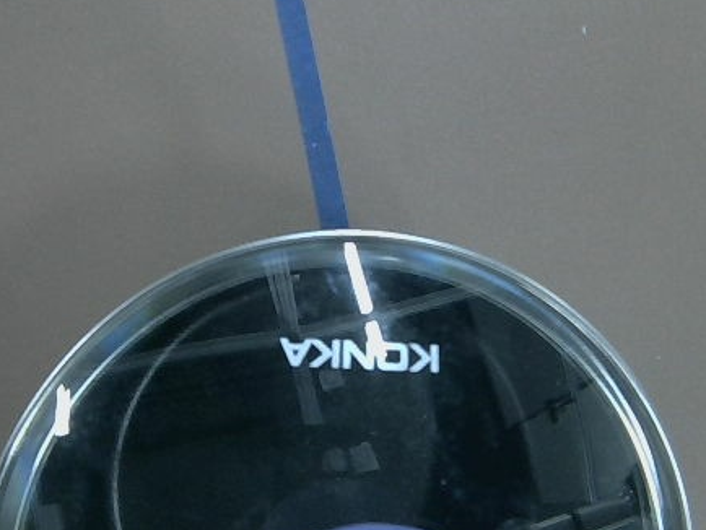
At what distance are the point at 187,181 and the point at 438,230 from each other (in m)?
0.09

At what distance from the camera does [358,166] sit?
0.27 metres

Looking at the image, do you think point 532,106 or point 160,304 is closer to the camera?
point 160,304

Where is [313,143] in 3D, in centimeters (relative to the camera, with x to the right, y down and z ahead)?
(-1.4, -4.2, 26.8)

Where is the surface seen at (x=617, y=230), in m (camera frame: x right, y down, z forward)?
(0.096, -0.012, 0.280)

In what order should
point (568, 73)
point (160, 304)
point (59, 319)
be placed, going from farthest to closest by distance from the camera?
1. point (568, 73)
2. point (59, 319)
3. point (160, 304)

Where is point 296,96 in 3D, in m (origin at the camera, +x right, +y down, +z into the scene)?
(-0.020, -0.059, 0.268)

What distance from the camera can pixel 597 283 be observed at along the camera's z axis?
10.99 inches

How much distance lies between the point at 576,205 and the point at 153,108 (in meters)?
0.15

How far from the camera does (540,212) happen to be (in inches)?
10.91

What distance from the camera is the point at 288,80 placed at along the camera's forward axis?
268mm

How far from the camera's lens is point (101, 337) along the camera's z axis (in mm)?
207

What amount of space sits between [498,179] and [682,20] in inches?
3.48

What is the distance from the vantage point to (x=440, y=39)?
274 millimetres

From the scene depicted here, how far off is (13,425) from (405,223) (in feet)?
0.51

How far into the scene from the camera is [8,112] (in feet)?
0.84

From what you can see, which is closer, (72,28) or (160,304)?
(160,304)

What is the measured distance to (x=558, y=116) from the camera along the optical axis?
278 millimetres

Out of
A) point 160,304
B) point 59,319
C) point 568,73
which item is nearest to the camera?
point 160,304

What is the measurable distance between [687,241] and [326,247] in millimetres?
146

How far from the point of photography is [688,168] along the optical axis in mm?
283

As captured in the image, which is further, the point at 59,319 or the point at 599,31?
the point at 599,31

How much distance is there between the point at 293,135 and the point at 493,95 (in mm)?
73
